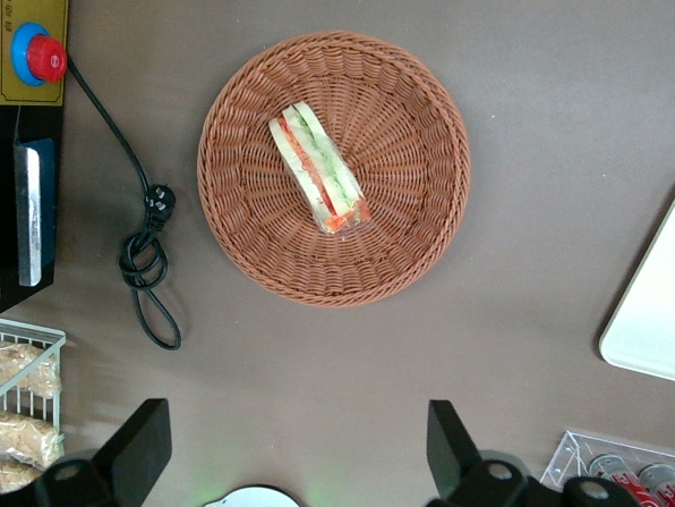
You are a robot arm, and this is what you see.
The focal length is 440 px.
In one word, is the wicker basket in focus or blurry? Focused
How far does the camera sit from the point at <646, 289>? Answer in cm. 55 centimetres
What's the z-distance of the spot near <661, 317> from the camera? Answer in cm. 56 centimetres
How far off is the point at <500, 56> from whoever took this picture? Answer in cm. 48 centimetres
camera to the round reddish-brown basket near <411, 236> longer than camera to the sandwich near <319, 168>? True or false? true
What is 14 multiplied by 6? It's 84.
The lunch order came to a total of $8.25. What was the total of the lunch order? The lunch order came to $8.25.
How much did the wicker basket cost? Can't tell from the photo.
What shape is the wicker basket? The wicker basket is round.
